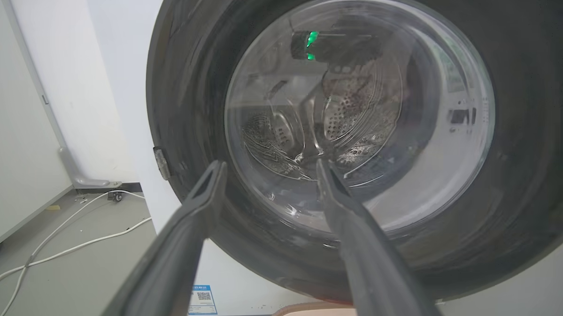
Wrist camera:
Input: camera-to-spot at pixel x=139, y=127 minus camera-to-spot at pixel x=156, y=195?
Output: approximately -5.2cm
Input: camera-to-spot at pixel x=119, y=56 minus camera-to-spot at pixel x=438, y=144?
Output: approximately -9.1cm
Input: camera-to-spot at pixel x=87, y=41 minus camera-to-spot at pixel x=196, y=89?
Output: approximately 46.8cm
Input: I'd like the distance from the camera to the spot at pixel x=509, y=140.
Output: approximately 30.3cm
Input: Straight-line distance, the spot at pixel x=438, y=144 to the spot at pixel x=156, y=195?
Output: approximately 46.7cm
